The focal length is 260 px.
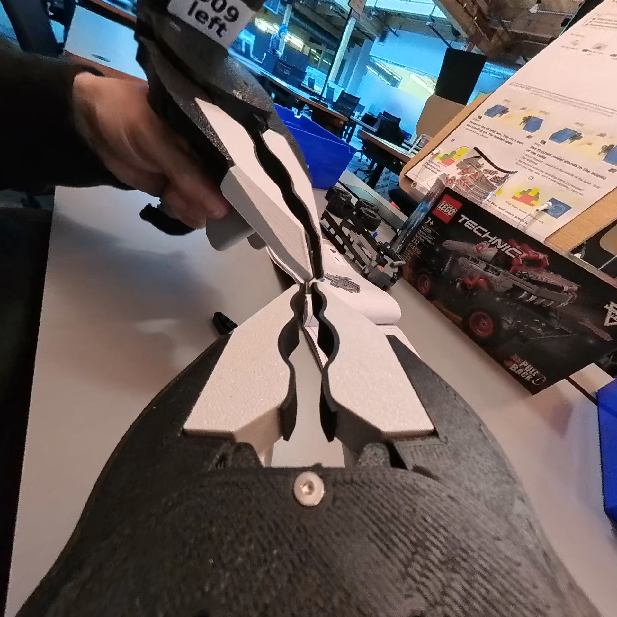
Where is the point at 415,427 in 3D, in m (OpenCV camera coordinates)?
(0.026, 0.030, 0.064)

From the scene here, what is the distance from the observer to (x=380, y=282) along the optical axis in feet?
1.175

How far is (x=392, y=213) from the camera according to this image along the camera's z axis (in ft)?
2.383

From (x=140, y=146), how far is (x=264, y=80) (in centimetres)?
430.5

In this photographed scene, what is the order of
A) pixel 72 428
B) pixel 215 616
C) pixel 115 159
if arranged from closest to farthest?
pixel 215 616
pixel 72 428
pixel 115 159

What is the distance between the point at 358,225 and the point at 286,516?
382mm

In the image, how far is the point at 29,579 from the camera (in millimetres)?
96

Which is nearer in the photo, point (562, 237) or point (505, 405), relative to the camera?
point (505, 405)

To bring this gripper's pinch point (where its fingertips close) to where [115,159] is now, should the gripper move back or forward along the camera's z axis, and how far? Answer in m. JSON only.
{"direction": "forward", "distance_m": 0.020}

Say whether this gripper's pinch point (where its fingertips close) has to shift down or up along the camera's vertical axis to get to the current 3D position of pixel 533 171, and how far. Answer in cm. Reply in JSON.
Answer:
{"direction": "up", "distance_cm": 20.8}

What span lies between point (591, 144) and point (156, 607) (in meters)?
0.640

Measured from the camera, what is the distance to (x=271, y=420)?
0.225 ft

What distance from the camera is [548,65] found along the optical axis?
18.06 inches

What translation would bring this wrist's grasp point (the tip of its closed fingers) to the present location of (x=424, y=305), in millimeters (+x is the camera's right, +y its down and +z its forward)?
(174, 9, 237)

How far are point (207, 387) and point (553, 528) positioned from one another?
0.289 m

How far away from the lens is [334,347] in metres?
0.091

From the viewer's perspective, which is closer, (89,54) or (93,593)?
(93,593)

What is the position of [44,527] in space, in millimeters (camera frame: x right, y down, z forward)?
(-108, 90, 106)

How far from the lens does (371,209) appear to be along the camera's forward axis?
0.580 m

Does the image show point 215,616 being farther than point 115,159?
No

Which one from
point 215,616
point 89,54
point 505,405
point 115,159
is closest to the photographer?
point 215,616

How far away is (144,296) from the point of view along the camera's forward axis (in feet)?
0.680

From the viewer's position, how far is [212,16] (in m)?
0.147

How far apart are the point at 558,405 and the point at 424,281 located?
227 millimetres

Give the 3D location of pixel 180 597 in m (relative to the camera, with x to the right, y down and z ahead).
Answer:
(-0.019, 0.042, 0.038)

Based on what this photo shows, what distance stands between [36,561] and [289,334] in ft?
0.430

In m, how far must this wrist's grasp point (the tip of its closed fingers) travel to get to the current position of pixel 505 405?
0.284
